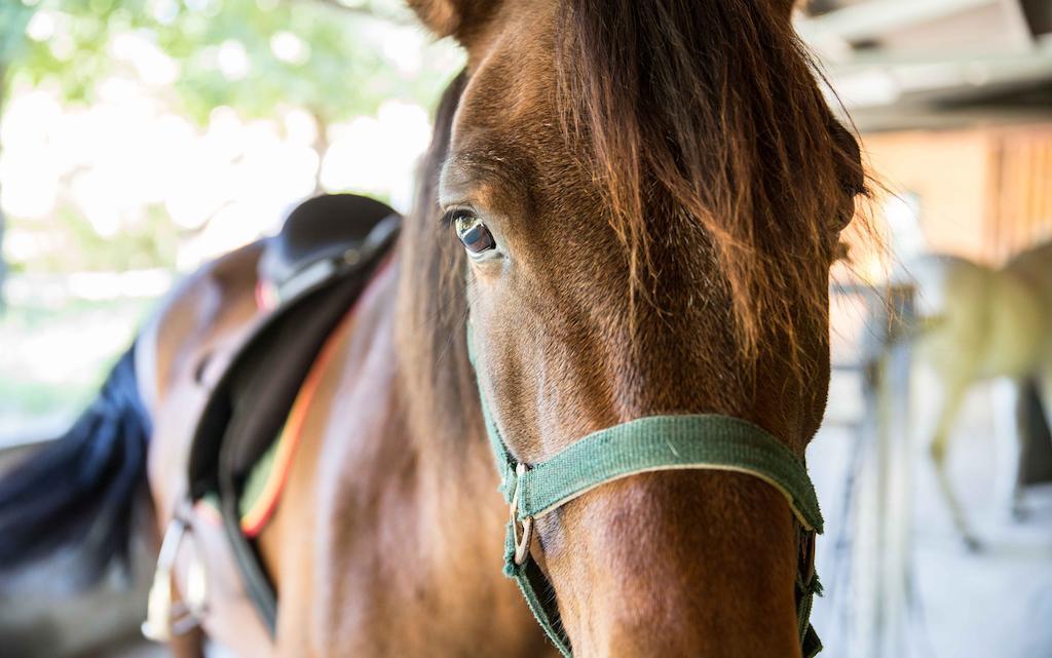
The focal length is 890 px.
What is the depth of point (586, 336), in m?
0.58
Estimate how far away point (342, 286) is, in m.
1.08
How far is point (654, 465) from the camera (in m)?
0.55
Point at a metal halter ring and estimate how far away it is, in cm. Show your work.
Pixel: (525, 523)
Opposite edges: (518, 466), (522, 565)
Apparent size = √((522 − 518)² + (565 − 466)²) = 99 px
True size ≈ 7.0 cm
Distance = focal length × true size ÷ apparent size = 890 × 7.0 ÷ 99 = 62.9 cm
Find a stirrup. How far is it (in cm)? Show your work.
Pixel: (161, 589)
Opposite edges: (168, 641), (182, 519)
Apparent size = √((182 − 168)² + (641 − 519)²) = 123 px
True size ≈ 14.7 cm
Distance = focal length × true size ÷ apparent size = 890 × 14.7 ÷ 123 = 106.4 cm
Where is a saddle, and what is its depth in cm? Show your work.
Pixel: (266, 396)
Opposite edges: (165, 640), (345, 194)
Apparent size = √((345 − 165)² + (640 − 194)²) = 481 px
True size ≈ 55.6 cm
Distance = focal length × true size ÷ apparent size = 890 × 55.6 ÷ 481 = 102.9 cm
